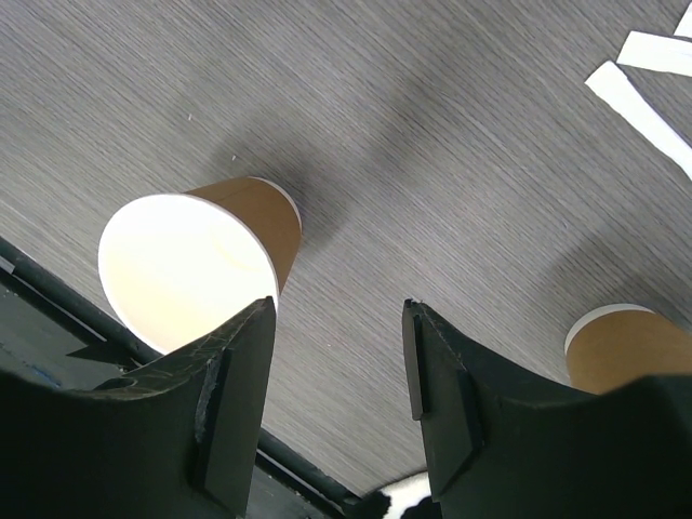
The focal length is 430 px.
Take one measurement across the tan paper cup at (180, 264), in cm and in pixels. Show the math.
Physical size ~ 11.0 cm
Edges: (106, 295), (299, 216)
Apparent size = sqrt((299 - 106)**2 + (295 - 216)**2) = 209 px
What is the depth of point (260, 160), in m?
0.259
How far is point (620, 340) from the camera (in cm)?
22.5
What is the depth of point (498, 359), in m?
0.092
